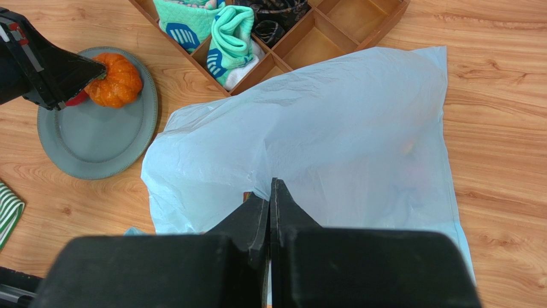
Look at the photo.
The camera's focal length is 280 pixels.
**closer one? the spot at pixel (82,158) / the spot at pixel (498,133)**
spot at pixel (498,133)

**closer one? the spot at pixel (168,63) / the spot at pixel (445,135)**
spot at pixel (445,135)

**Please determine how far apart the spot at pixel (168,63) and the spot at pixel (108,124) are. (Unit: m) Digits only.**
0.142

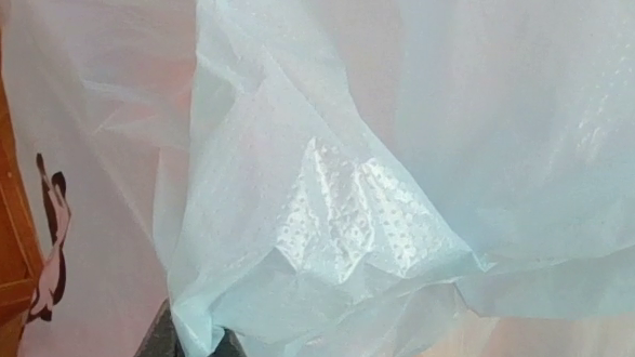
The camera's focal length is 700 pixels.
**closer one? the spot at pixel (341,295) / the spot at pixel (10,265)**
spot at pixel (341,295)

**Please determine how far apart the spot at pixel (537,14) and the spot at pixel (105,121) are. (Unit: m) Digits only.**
0.090

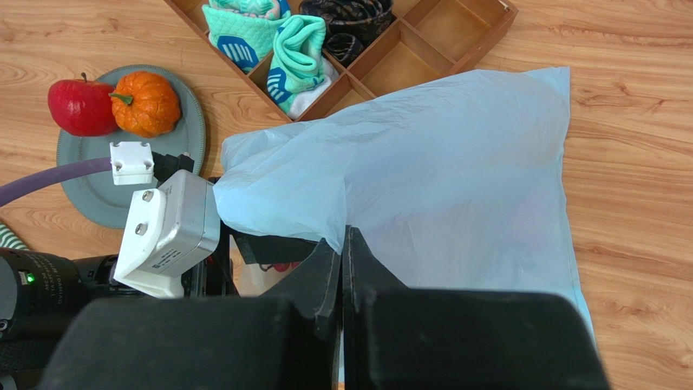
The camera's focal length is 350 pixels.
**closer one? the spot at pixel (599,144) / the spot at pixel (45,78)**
spot at pixel (599,144)

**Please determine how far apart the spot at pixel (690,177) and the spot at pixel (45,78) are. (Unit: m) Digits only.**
0.839

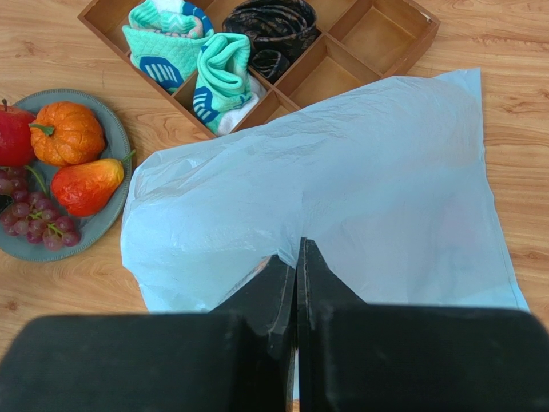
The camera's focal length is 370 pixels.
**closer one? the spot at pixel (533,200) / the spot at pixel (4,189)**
spot at pixel (533,200)

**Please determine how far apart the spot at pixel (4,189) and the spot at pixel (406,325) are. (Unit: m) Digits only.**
0.535

